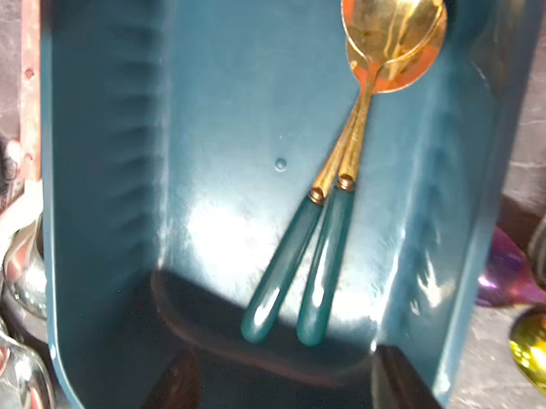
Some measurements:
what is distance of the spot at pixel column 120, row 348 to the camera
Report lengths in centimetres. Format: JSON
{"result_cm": 22.4}
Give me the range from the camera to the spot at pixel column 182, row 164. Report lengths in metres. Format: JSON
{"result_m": 0.219}
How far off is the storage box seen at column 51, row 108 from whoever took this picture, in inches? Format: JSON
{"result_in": 6.5}
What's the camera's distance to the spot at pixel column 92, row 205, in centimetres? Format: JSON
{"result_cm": 19.8}
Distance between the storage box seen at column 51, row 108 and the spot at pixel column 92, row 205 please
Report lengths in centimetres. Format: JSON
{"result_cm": 5.0}
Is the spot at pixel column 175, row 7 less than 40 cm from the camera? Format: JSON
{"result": true}
